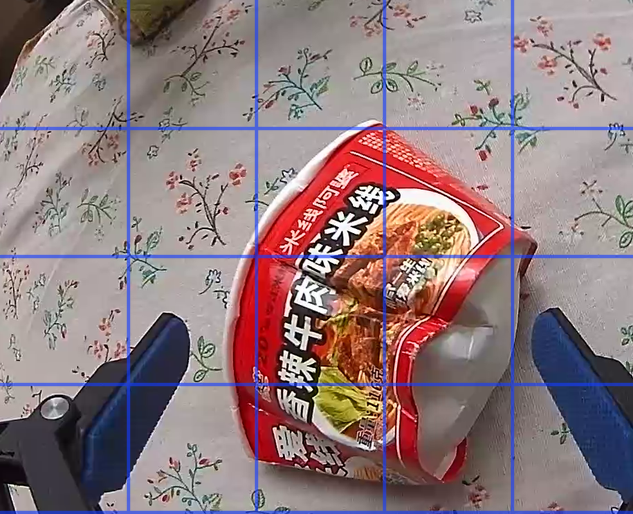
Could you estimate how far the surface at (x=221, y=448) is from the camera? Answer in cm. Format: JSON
{"result_cm": 18.6}

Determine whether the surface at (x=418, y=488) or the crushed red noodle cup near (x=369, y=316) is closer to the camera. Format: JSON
{"result": "crushed red noodle cup near (x=369, y=316)"}

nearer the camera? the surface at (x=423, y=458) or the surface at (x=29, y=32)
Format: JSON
{"result": "surface at (x=423, y=458)"}

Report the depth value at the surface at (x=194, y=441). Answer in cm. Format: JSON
{"result_cm": 19.2}

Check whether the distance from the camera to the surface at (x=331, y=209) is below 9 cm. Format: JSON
{"result": false}

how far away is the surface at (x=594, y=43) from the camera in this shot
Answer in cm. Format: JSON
{"result_cm": 15.8}

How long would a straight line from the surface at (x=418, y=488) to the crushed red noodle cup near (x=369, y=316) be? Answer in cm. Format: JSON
{"result_cm": 8.8}

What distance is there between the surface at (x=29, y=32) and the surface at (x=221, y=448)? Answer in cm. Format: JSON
{"result_cm": 134.0}

